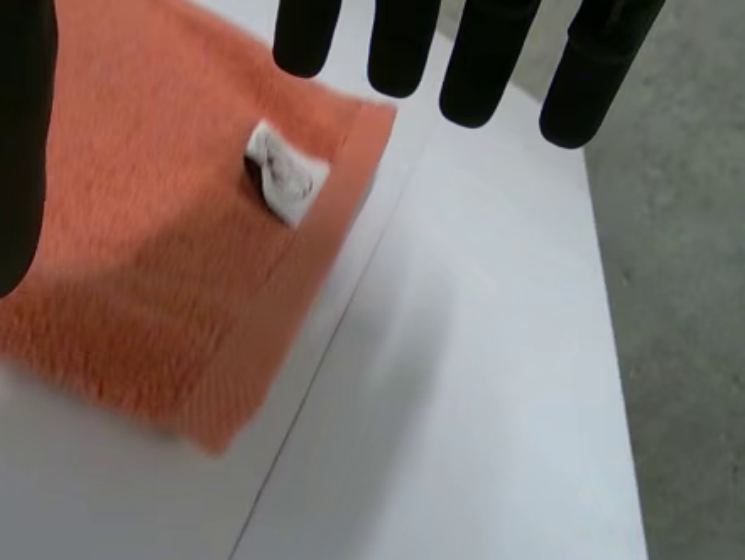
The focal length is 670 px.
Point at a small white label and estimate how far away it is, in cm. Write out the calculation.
Location: (286, 173)
Opposite edges: (245, 152), (315, 199)
Apparent size = sqrt((315 - 245)^2 + (199 - 152)^2) = 84 px
True size ≈ 3.2 cm
Depth = focal length * true size / apparent size = 670 * 3.2 / 84 = 25.5 cm
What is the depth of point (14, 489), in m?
0.133
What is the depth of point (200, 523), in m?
0.148
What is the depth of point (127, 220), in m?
0.203
